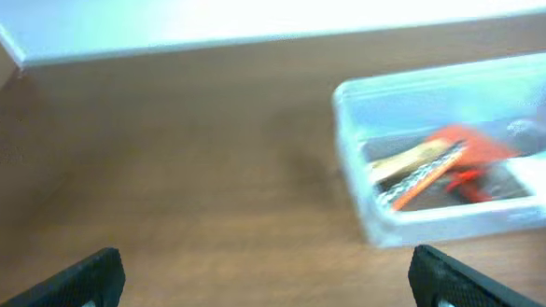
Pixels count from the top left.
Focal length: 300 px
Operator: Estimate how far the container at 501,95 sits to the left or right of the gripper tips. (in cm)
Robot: right 30.7 centimeters
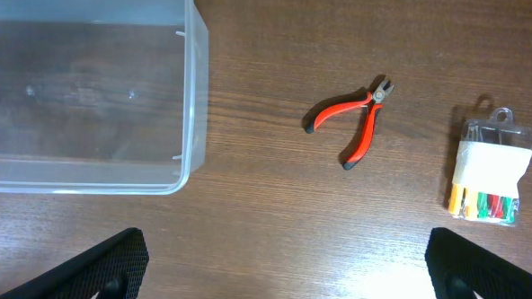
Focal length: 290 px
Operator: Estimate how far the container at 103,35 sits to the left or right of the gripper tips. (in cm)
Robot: left 21.1 centimeters
